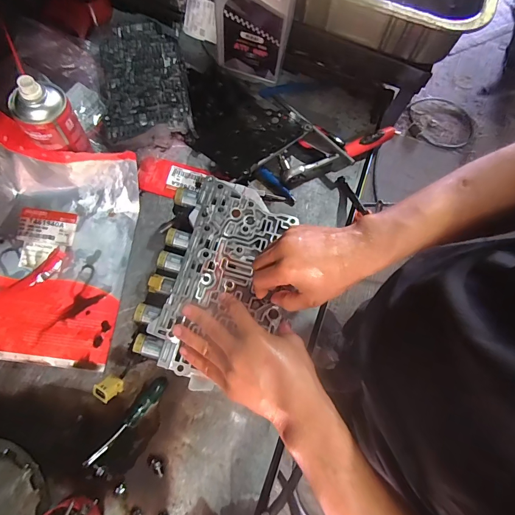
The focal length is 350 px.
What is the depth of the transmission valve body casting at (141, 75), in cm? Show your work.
Edge pixels: (128, 23), (139, 135)
Real span across the line of sight ≈ 19.5 cm
Apparent span = √((139 - 128)² + (135 - 23)²) = 113 px
Distance = focal length × real span / apparent span = 350 × 19.5 / 113 = 60.4 cm
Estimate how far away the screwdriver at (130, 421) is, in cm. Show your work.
Edge pixels: (162, 376), (91, 466)
Real span across the line of sight ≈ 15.2 cm
Apparent span = √((162 - 91)² + (466 - 376)²) = 115 px
Distance = focal length × real span / apparent span = 350 × 15.2 / 115 = 46.3 cm
